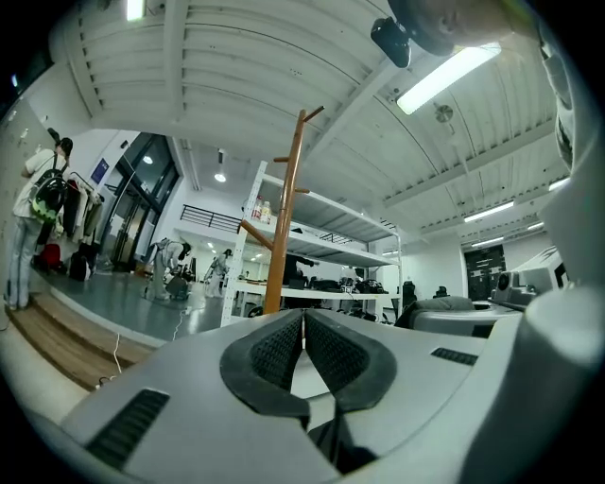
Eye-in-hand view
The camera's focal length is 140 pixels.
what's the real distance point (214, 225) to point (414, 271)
8.44 m.
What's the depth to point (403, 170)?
1.90 m.
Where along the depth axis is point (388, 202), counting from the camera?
2.65 m.
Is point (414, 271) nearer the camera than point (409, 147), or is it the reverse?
Point (409, 147).
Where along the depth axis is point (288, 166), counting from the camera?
0.36 m.
